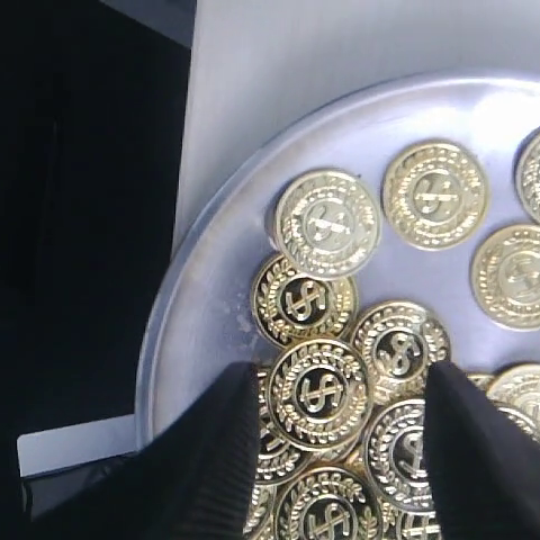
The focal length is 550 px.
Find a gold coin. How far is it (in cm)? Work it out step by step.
Position in the image: (524, 275)
Edge pixels: (524, 225), (524, 329)
Size in pixels = 329 - 225 = 104 px
Physical size ≈ 3.4 cm
Distance = focal length × physical size / size in pixels = 550 × 3.4 / 104 = 18.0 cm
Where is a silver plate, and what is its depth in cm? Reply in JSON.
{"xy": [201, 331], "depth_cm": 17.3}
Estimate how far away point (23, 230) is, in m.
0.332
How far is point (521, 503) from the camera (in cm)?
6.8
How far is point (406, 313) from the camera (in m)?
0.180
